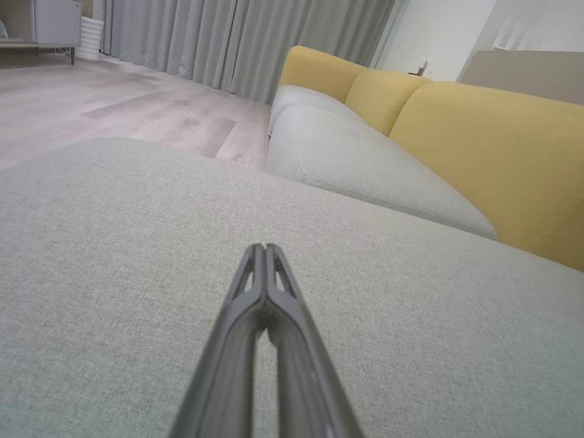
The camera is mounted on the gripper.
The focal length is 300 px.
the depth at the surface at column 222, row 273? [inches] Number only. 9.3
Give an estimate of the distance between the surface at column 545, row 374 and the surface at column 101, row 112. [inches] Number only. 77.2
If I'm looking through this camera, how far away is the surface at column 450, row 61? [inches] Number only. 73.9
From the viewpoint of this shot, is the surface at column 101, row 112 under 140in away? Yes.
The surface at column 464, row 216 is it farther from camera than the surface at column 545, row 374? Yes.
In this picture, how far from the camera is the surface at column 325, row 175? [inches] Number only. 26.9
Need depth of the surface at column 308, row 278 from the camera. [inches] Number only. 10.3
